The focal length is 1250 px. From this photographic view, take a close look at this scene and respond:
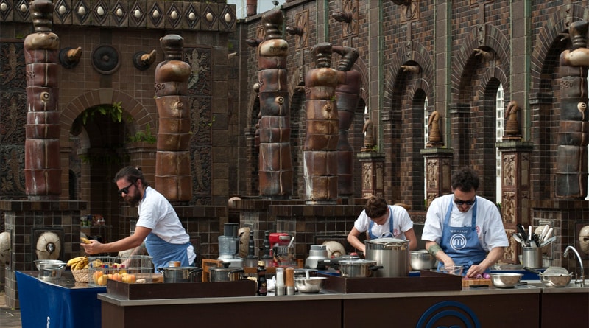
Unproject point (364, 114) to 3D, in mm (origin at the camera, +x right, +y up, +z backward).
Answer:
(2024, 1420, -35875)

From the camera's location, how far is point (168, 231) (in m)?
10.2

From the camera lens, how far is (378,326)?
8.76 m

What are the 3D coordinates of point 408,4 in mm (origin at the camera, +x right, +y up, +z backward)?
(3003, 4199, -32906)

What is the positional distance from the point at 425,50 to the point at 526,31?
4.79 m

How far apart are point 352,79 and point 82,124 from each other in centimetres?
582

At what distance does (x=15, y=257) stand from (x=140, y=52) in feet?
21.7

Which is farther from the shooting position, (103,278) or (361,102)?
(361,102)

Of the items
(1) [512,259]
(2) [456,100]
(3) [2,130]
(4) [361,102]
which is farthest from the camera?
(4) [361,102]

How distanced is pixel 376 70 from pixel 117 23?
13.8 meters

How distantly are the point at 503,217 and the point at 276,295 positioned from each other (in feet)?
61.5

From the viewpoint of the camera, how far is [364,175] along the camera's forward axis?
34.7 meters

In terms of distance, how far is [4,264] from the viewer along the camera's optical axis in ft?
62.8

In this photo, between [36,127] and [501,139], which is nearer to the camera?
[36,127]

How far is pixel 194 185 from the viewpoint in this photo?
22.5 metres

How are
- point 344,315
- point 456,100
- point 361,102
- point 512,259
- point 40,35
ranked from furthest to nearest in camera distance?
point 361,102
point 456,100
point 512,259
point 40,35
point 344,315

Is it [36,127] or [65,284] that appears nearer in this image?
[65,284]

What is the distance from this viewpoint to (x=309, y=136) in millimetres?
17719

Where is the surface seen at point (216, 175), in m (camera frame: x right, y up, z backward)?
(-1.41, -0.21, -22.64)

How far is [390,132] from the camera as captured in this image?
34000 mm

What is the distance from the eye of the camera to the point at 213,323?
8.45 m

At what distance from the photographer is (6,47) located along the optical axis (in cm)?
2133

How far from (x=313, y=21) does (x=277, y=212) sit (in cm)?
2219
